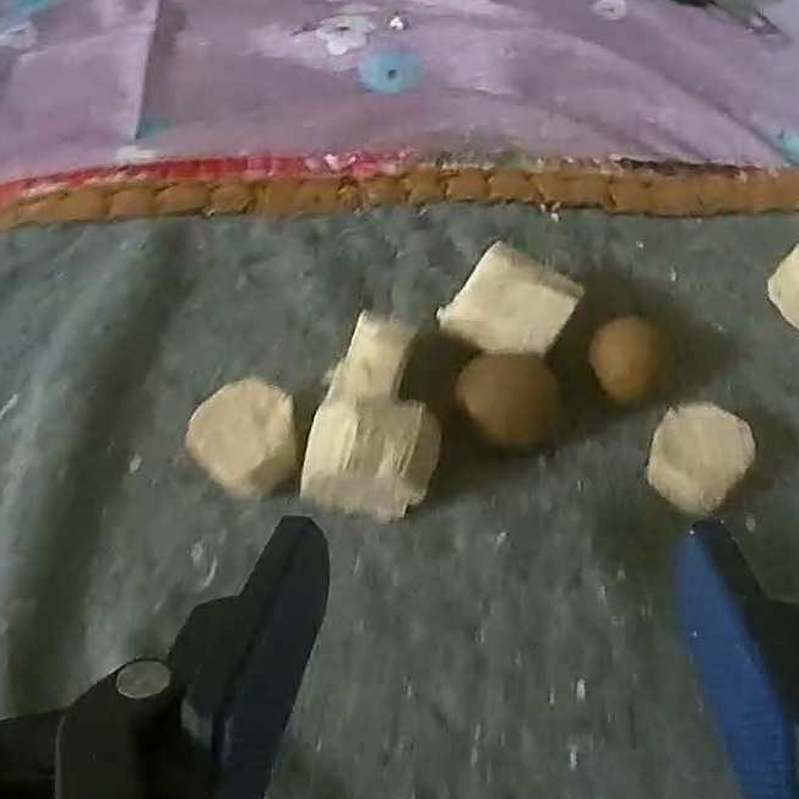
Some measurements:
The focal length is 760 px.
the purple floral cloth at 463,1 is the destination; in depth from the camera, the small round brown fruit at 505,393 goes farther
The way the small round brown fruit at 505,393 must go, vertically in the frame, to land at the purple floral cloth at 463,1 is up.
